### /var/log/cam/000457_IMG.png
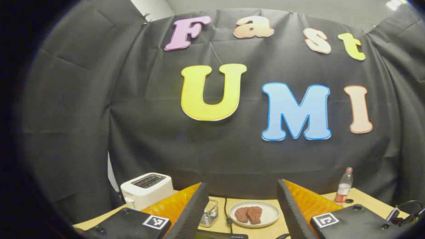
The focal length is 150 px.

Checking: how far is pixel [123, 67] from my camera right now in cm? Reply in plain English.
Estimated at 86.6 cm.
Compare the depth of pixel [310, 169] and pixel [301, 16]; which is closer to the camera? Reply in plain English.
It's pixel [310, 169].
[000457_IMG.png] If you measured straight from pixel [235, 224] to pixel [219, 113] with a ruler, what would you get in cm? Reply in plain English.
Around 56.3 cm.
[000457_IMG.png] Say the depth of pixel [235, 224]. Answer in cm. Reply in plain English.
43.0 cm or so.
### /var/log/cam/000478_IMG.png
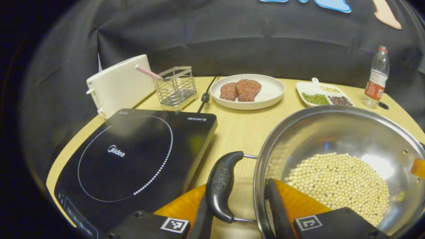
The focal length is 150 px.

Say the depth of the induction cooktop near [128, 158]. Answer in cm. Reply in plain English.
The camera is 19.3 cm from the induction cooktop near [128, 158].
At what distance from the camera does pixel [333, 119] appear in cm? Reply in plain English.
17.5 cm, roughly.
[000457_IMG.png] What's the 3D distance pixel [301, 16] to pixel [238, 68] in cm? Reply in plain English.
75.6 cm or so.
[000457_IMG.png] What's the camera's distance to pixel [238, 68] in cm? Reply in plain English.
73.1 cm or so.
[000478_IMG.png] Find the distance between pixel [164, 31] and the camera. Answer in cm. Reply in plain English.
50.4 cm from the camera.
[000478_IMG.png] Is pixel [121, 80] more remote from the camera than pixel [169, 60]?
no
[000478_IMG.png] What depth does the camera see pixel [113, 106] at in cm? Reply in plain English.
The camera is 38.2 cm from pixel [113, 106].
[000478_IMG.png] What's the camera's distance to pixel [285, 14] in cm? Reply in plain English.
Roughly 32.0 cm.
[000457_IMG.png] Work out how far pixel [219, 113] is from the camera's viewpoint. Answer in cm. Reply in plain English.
Approximately 71.1 cm.
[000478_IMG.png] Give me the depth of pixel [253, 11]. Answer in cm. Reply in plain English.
It's roughly 36.0 cm from the lens.
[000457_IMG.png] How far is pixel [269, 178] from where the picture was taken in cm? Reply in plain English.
Maybe 61.3 cm.
